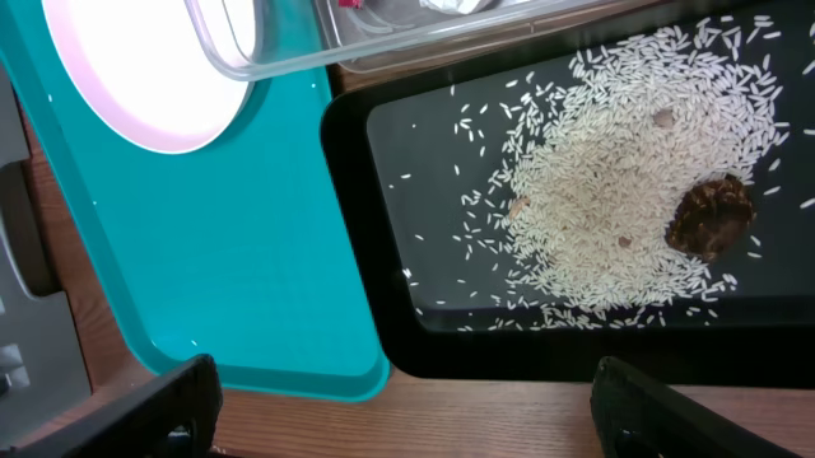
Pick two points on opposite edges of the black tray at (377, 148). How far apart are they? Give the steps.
True size ≈ 19.7 cm
Edge pixels: (568, 29), (568, 379)
Size in pixels = 379 − 29 = 350 px
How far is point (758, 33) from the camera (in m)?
0.185
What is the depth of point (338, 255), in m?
0.312
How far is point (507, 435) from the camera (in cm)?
31.3
